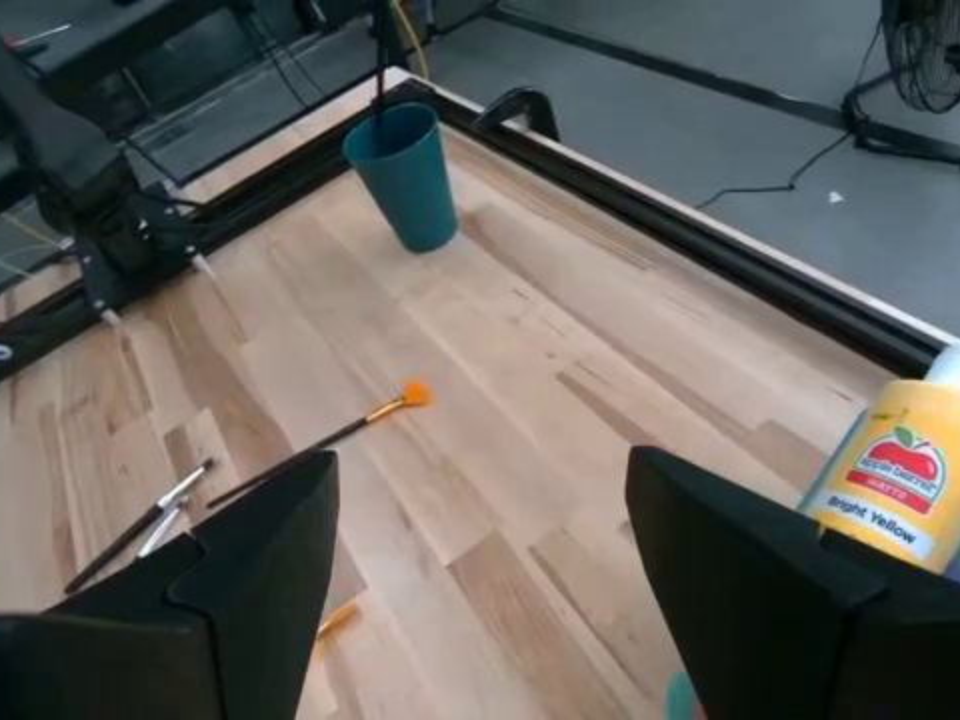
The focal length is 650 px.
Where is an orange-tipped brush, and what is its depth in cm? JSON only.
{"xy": [413, 399], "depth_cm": 47.3}
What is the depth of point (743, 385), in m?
0.399
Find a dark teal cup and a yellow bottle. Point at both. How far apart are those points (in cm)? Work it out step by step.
Dark teal cup: pixel (409, 129), depth ≈ 55.8 cm
Yellow bottle: pixel (921, 461), depth ≈ 24.7 cm
Gap across the image ≈ 31.6 cm
Depth gap = 55.8 - 24.7 = 31.1 cm
Straight-line distance = √(gap across the image² + depth gap²) = √(31.6² + 31.1²) = 44.3 cm
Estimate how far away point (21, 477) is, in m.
0.554
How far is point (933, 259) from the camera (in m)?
1.446
